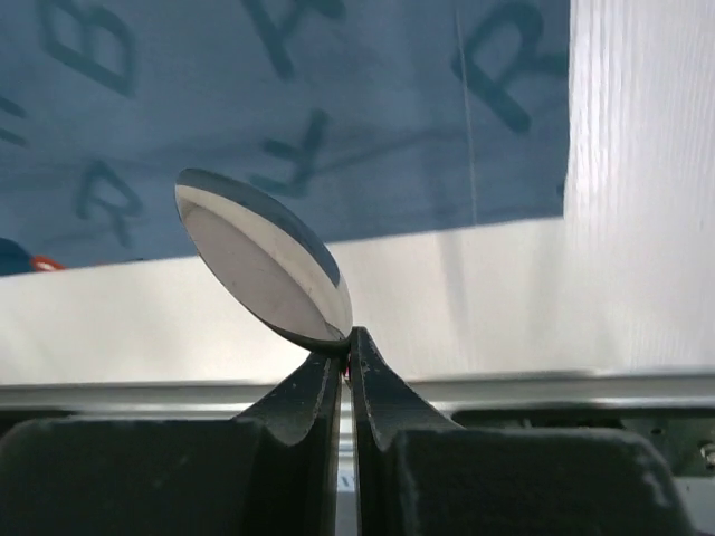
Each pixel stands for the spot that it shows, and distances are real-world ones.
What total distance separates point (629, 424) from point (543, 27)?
0.290 m

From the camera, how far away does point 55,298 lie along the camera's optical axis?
1.255 ft

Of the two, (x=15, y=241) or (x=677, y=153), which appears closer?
(x=677, y=153)

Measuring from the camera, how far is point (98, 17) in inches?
9.64

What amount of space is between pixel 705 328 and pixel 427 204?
0.661 feet

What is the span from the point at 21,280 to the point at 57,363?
0.101m

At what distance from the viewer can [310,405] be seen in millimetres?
81

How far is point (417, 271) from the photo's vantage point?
0.301m

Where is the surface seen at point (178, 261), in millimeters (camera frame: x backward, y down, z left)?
(-335, -8, 138)

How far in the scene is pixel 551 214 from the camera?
258mm

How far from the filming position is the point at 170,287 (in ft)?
1.151

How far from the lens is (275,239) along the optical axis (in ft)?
0.397

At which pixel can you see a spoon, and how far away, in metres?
(263,251), 0.119 metres

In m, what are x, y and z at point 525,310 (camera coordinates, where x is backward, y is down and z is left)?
(-0.302, 0.027, -0.116)

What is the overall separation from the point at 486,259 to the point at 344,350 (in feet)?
0.627

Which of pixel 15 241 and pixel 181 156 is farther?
pixel 15 241

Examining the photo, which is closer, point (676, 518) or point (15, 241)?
point (676, 518)

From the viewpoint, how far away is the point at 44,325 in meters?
0.405
